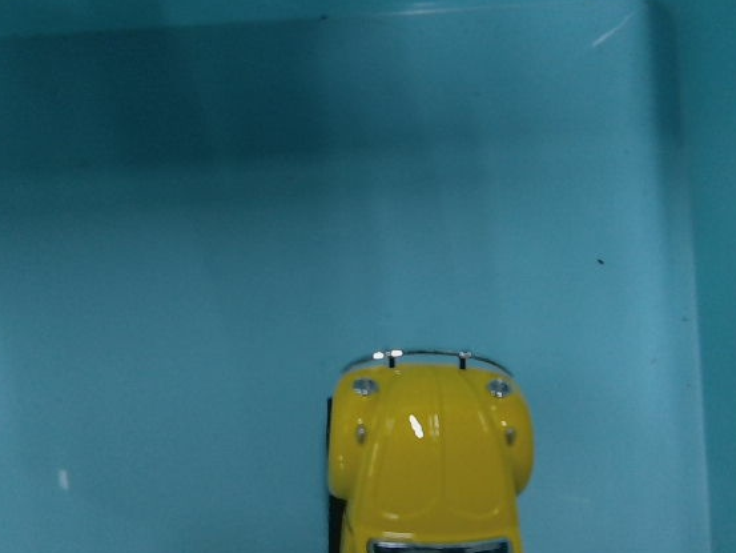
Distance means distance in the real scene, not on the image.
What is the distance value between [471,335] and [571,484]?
2.18 inches

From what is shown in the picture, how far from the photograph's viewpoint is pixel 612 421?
18.6cm

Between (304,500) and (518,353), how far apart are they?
7.6cm

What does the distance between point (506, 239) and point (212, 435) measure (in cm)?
10.3

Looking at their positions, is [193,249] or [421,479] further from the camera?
[193,249]

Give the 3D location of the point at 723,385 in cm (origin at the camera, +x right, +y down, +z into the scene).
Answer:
(10.4, 3.2, 17.8)

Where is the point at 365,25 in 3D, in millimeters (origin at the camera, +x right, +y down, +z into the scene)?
(-1, -71, 173)

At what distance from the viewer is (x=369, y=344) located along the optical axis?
0.180 meters

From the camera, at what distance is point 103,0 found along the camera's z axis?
160 millimetres

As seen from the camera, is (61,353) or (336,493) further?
(61,353)

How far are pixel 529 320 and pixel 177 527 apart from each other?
119 millimetres

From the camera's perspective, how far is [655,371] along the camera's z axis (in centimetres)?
18.6

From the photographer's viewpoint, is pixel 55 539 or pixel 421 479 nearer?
pixel 421 479

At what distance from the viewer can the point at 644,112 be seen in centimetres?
18.0

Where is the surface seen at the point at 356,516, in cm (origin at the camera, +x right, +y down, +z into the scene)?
(-0.2, 4.5, 11.6)

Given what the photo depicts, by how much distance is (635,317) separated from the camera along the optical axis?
0.184 metres

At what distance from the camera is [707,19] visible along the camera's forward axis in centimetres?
16.8

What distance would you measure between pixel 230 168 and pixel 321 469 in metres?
0.091

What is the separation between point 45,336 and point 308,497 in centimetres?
8.7

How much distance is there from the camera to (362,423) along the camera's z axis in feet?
0.412

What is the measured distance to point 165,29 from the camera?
16.9cm
